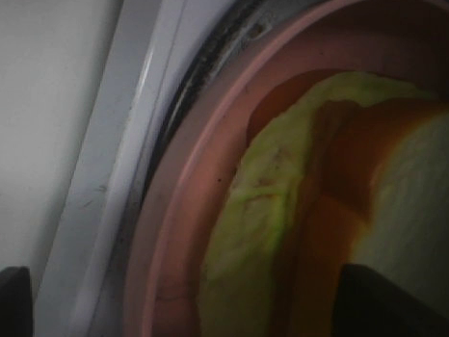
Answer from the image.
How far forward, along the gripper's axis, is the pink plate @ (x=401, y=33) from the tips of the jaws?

About 9.8 centimetres

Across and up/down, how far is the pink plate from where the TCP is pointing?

Right: 8.9 centimetres / up: 5.6 centimetres

